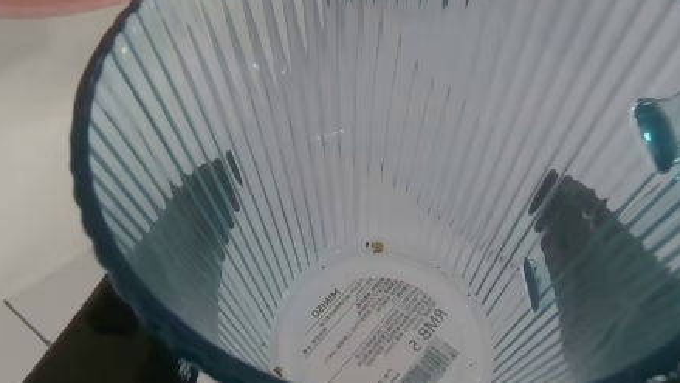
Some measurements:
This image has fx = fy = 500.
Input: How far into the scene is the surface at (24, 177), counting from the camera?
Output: 0.332 m
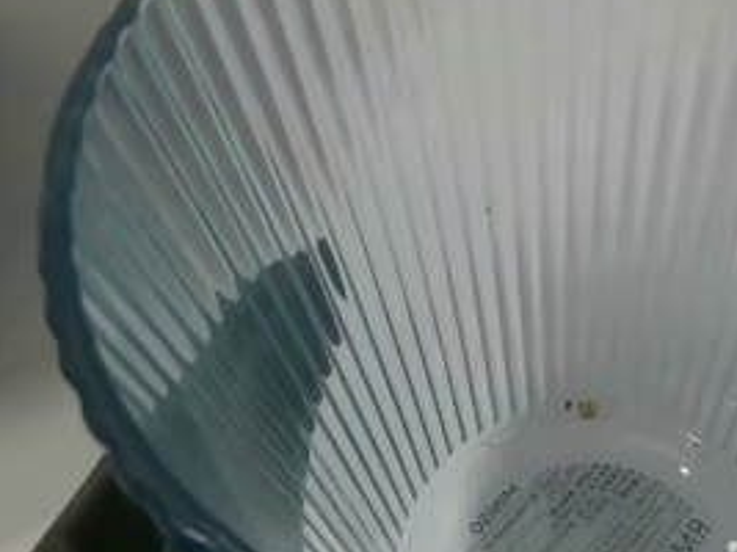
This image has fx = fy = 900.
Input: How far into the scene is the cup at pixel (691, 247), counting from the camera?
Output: 0.144 m
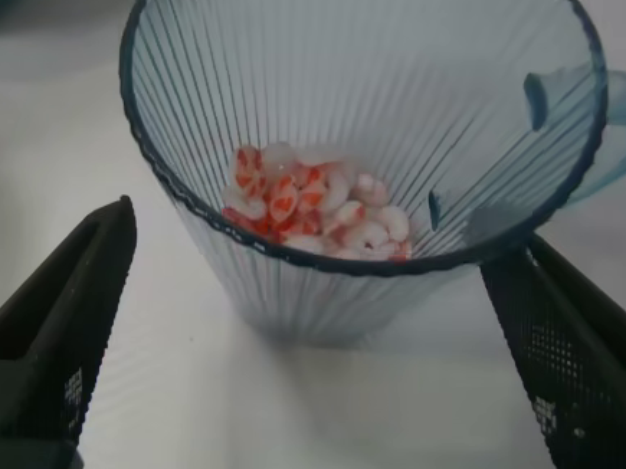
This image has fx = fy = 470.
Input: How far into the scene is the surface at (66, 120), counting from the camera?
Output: 0.197 m
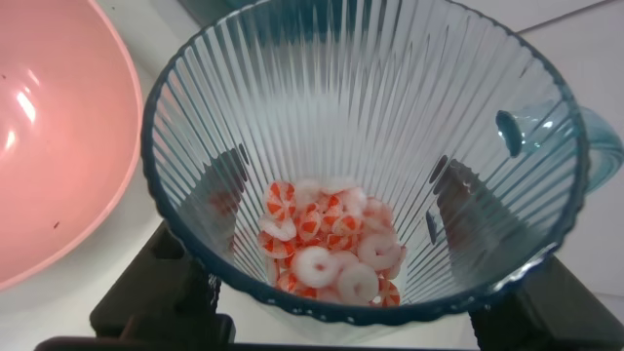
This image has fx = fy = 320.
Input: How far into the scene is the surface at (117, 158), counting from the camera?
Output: 0.145 m
